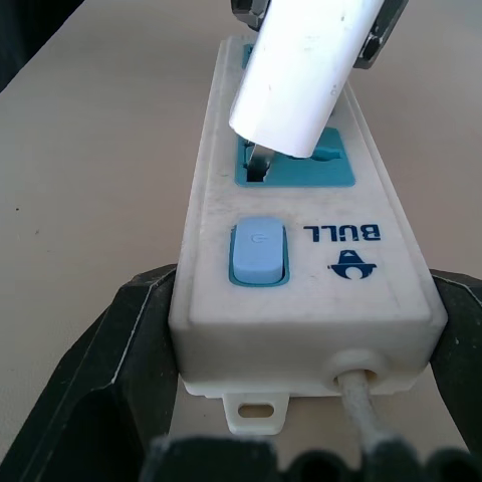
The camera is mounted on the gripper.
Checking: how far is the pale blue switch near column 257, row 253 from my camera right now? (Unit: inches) 3.2
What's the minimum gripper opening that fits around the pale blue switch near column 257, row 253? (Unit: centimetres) 1.0
